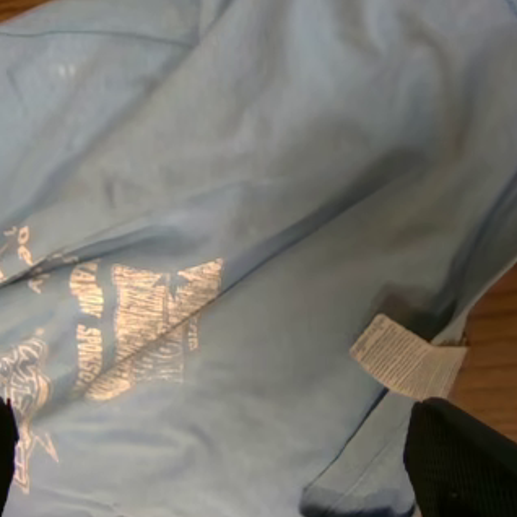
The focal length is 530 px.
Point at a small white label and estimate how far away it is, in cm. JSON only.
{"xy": [415, 366], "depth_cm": 21.1}
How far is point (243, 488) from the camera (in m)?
0.255
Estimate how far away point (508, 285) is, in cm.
20.1
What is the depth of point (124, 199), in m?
0.234
